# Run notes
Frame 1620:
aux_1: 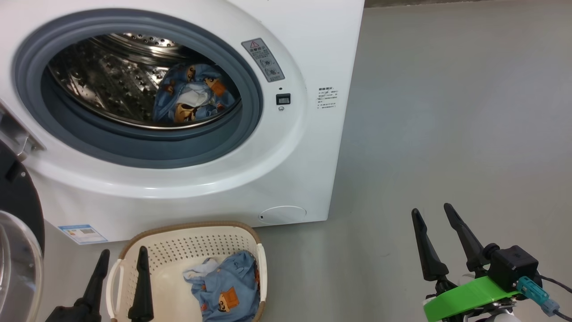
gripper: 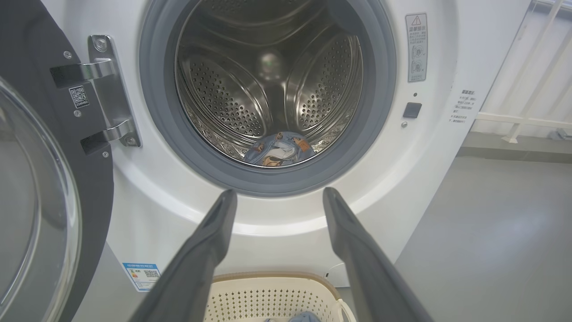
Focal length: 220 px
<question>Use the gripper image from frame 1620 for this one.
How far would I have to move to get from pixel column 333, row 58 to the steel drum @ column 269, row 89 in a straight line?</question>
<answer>~0.183 metres</answer>
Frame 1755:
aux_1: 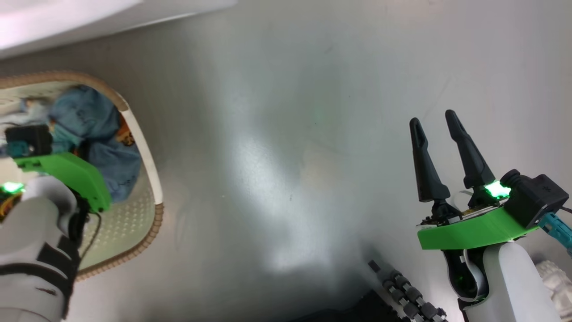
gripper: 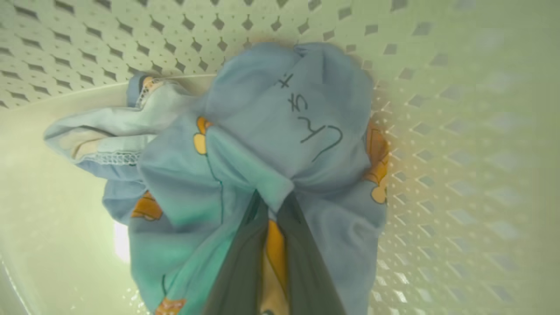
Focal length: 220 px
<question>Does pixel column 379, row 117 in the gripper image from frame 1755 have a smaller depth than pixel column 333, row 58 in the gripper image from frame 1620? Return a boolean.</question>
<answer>True</answer>
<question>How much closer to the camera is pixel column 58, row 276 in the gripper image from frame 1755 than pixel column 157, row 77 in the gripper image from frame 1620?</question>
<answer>0.122 metres</answer>
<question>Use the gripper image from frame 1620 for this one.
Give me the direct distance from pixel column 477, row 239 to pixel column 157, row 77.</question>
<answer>~0.979 metres</answer>
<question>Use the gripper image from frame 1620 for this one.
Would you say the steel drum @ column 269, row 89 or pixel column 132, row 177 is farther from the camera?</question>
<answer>The steel drum @ column 269, row 89</answer>
